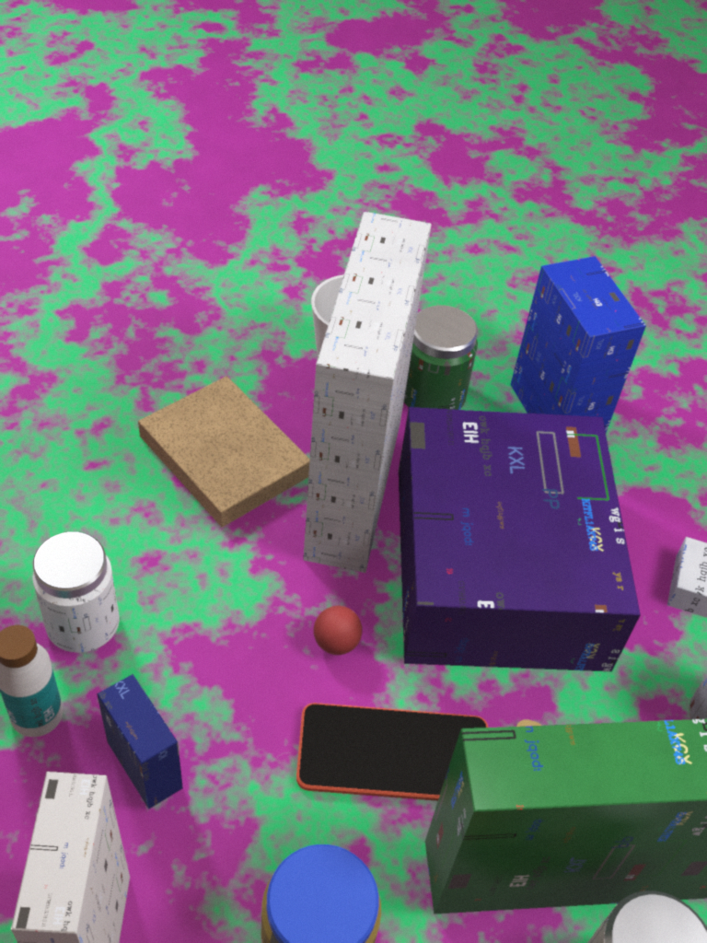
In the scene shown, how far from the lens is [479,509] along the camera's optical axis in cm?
96.9

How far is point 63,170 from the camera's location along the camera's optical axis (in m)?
1.389

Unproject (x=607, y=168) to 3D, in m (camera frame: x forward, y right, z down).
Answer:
(1.478, 0.339, -0.404)

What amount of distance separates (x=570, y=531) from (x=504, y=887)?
30.5cm

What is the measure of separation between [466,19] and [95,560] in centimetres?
117.6

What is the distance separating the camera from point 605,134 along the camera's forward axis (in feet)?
5.017

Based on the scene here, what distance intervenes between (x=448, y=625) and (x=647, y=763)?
24.3 cm

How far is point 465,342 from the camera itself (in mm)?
1095

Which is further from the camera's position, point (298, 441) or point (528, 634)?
point (298, 441)

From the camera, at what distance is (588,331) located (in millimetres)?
1019

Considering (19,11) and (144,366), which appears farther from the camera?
(19,11)

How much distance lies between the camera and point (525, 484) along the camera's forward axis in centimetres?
99.1

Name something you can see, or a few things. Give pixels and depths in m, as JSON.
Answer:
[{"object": "box", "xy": [576, 343], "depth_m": 1.042}, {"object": "jar", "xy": [441, 358], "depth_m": 1.099}]

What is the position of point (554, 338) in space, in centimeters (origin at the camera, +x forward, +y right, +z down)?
(108.2, 19.7, -13.0)

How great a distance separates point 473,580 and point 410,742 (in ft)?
0.473

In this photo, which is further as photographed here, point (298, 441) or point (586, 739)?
point (298, 441)

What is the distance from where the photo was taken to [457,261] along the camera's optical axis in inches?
52.46

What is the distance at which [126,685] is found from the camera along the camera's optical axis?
0.848 meters
